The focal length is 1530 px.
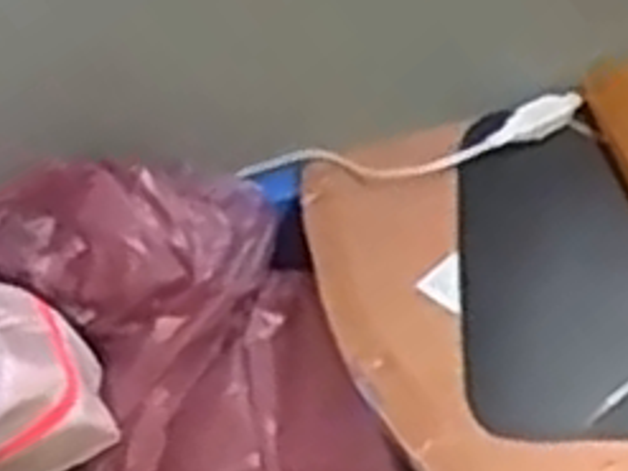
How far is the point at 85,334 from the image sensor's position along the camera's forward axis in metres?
1.00

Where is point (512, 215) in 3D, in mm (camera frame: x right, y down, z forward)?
(127, -13, 977)

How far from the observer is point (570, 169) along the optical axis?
3.265 feet

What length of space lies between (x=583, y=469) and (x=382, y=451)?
11.8 cm

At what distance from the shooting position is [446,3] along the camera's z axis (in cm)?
104.9

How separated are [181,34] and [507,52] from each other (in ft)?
0.78

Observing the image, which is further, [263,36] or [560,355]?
[263,36]

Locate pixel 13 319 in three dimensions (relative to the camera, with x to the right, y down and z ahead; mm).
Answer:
(-170, 48, 900)

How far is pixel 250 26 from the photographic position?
1019mm

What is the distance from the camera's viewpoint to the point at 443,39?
1070 mm

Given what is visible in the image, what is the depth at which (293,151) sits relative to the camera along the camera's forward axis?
106.9 cm

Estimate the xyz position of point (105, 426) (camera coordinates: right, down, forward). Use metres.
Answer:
(-0.123, 0.113, 0.927)

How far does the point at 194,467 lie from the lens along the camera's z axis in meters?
0.93

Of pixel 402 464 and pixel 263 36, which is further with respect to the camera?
pixel 263 36

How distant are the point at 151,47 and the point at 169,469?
27.1 centimetres

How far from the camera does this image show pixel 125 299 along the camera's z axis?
0.98 meters

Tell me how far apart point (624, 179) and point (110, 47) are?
33.6 centimetres

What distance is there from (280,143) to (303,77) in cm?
5.3

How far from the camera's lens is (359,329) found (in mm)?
930

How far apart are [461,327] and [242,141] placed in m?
0.25
